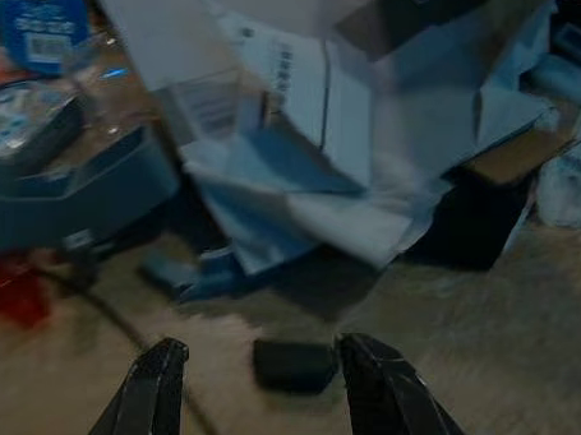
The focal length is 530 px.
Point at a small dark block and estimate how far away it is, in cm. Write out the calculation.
Position in the image: (295, 365)
Endpoints: (292, 393), (297, 342)
Apparent size = sqrt((297 - 292)**2 + (393 - 342)**2) = 51 px
Physical size ~ 1.9 cm
Depth = focal length * physical size / apparent size = 530 * 1.9 / 51 = 19.7 cm
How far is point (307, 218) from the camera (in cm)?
20.8
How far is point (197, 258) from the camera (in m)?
0.254
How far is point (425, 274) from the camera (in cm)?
23.3
